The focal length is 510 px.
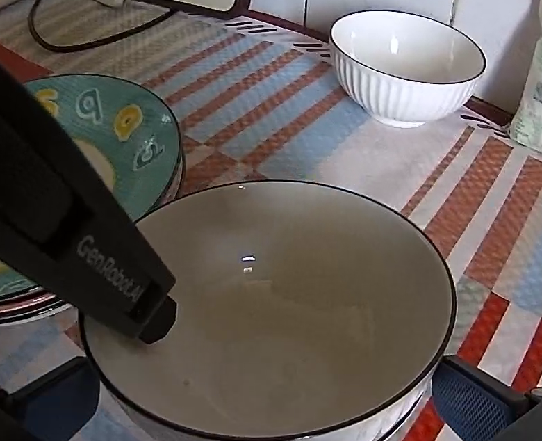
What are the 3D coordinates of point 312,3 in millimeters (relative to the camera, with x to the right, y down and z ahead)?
(41, -215, 483)

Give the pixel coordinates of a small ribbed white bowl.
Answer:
(406, 68)

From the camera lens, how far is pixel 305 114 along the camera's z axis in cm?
39.0

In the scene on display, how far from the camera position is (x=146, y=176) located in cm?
28.9

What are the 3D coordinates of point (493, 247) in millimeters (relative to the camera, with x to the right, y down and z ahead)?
(137, 16, 299)

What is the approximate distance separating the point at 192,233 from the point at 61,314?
5.06 inches

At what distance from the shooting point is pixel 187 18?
51.8cm

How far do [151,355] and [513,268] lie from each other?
233 mm

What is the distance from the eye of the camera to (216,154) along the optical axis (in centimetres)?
35.4

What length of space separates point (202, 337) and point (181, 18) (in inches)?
17.58

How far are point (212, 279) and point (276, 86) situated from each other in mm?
279

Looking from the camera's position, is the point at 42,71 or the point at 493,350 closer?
the point at 493,350

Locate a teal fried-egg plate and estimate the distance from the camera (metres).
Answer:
(126, 138), 0.324 metres

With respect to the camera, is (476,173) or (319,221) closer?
(319,221)

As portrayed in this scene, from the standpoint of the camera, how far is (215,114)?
15.31 inches

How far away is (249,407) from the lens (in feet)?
0.45

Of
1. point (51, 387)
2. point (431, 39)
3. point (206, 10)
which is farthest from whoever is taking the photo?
point (206, 10)

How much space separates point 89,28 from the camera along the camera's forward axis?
1.661ft

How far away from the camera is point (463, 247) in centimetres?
29.9
